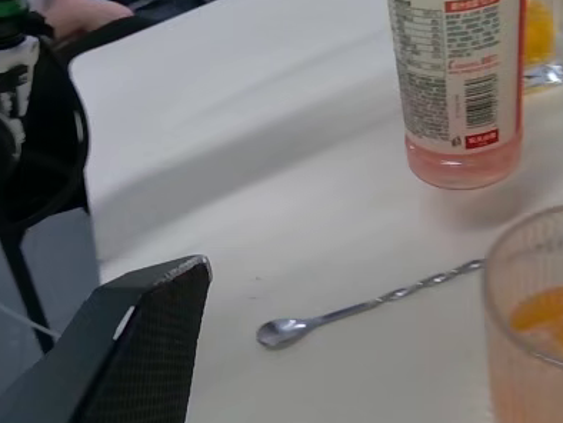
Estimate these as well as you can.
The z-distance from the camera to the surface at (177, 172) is 43.1 cm.
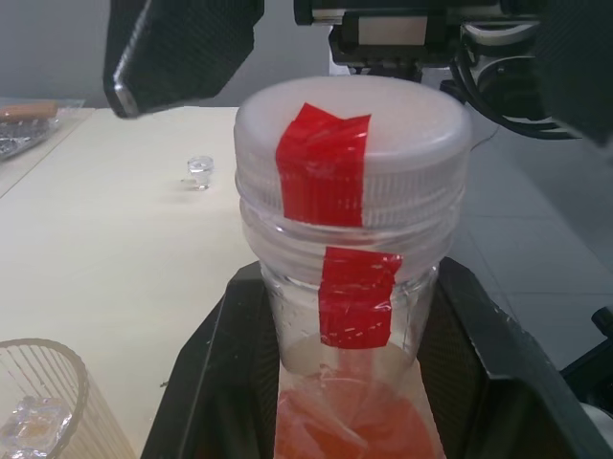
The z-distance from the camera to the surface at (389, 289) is 6.0 cm.
